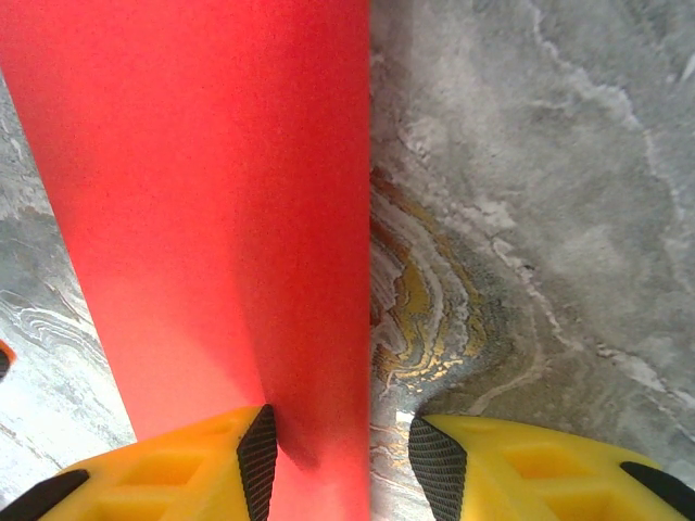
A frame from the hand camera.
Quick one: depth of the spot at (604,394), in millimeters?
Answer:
69 millimeters, roughly.
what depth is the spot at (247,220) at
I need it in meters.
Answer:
About 0.080 meters from the camera.
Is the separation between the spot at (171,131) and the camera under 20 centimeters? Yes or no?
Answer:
Yes.
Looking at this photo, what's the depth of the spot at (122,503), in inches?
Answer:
About 2.3 inches.
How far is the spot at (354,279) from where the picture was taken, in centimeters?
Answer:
The spot at (354,279) sits about 7.6 centimeters away.
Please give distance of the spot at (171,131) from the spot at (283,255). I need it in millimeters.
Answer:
Around 31 millimeters, point to point.
